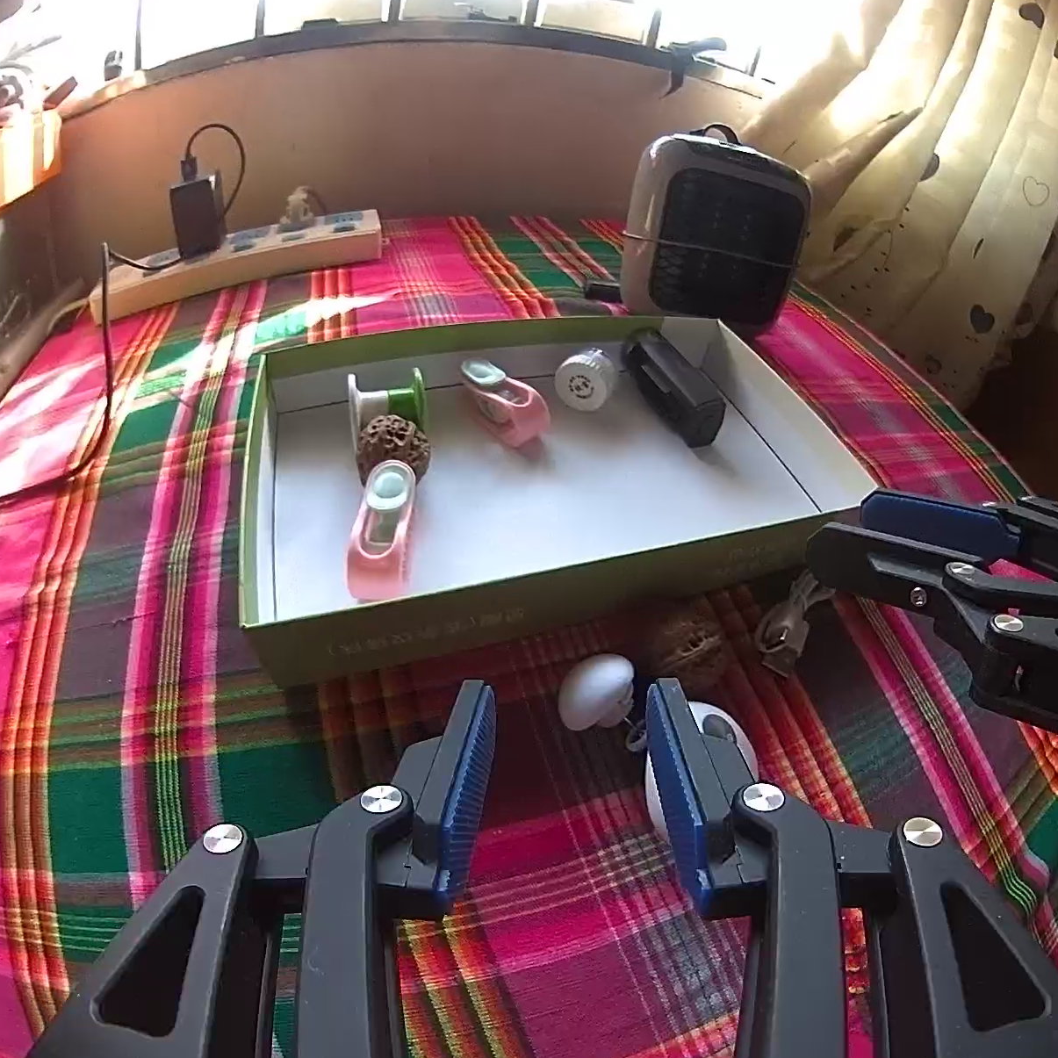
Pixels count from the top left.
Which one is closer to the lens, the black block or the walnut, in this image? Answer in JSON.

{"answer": "walnut"}

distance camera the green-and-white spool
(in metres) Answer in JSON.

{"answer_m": 0.204}

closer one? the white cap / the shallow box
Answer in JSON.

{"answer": "shallow box"}

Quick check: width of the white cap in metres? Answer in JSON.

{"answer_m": 0.030}

